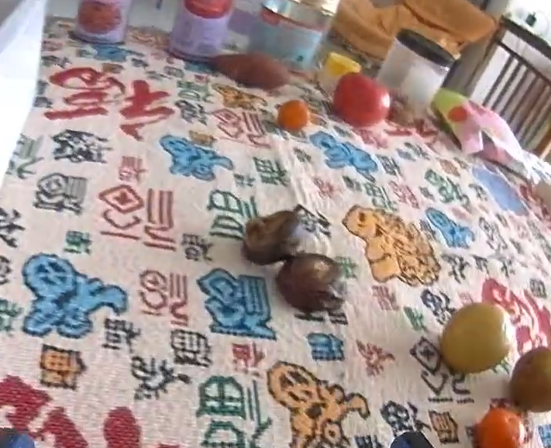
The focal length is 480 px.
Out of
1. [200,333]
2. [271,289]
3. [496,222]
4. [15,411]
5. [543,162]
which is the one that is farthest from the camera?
[543,162]

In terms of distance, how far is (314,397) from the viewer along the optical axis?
0.249 metres

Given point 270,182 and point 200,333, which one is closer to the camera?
point 200,333

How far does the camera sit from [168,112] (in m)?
0.428

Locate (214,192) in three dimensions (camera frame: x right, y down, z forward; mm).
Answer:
(-45, -24, 357)

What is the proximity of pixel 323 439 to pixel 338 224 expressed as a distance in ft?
0.632

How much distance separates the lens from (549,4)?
86.74 inches

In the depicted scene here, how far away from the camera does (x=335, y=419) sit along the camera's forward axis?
9.57 inches

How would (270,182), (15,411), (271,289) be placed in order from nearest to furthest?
(15,411) → (271,289) → (270,182)

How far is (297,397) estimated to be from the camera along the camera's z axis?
0.805 ft

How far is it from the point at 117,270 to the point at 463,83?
8.619ft

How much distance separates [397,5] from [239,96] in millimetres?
2190

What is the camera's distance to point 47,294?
23.4 cm

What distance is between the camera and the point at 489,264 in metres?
0.428

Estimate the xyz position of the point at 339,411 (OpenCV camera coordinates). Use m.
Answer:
(0.037, 0.102, 0.248)

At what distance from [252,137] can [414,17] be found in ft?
7.284

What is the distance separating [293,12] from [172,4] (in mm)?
2202

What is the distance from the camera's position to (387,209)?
434 millimetres

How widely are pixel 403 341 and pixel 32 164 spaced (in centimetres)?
28.7

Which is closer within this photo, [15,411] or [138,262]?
[15,411]

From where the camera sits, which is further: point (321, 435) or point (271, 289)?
point (271, 289)

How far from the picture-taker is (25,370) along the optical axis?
0.646 ft

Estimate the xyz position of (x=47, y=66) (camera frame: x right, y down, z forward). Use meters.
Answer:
(-0.222, -0.168, 0.428)
